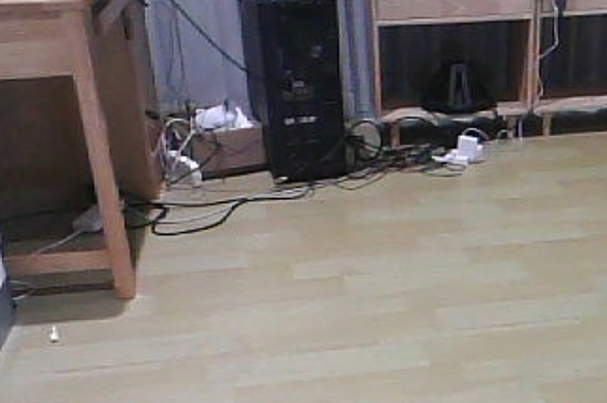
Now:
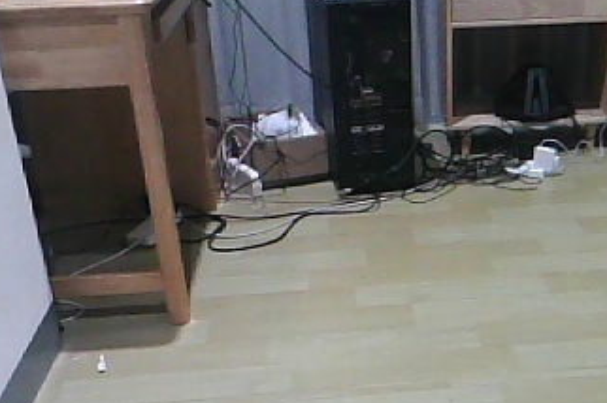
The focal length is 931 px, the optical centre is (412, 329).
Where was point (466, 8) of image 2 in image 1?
[390, 7]
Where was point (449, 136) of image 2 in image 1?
[379, 128]
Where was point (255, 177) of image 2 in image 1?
[195, 168]
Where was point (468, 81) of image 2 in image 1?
[395, 76]
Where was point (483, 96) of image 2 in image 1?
[410, 90]
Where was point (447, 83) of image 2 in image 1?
[376, 78]
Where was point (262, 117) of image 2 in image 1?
[200, 112]
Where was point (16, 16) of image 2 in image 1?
out of view
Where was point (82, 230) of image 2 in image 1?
[29, 218]
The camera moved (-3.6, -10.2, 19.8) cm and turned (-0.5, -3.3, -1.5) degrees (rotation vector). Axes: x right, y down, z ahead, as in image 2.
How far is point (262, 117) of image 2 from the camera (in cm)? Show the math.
In image 1: (200, 112)
Lens distortion: small
Corrected for the turn = (200, 112) rotated by (0.5, 3.3, 1.5) degrees = (261, 101)
Shift in y = 101 - 117 = -16 px
Pixels from centre = 101 - 329 = -228 px
Depth = (focal length · move down - pixels from centre · move ahead) / shift = (931 · (-10.2) - (-228) · 19.8) / (-16) = (-9496.2 - (-4514.4)) / (-16) = -4981.8 / (-16) = 311.4 cm
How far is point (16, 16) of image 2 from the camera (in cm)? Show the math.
In image 1: out of view, so can't triangulate
Depth by eye ≈ 183.8 cm
